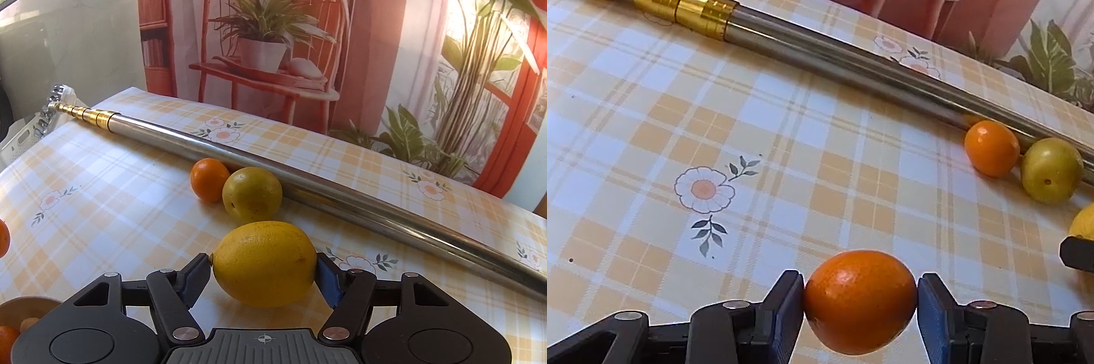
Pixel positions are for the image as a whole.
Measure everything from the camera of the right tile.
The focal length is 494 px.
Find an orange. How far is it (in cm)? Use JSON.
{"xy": [861, 302], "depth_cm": 13.0}
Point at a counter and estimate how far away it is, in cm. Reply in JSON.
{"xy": [570, 149], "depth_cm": 23.1}
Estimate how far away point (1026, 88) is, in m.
0.478
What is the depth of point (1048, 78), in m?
0.771
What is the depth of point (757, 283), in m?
0.220
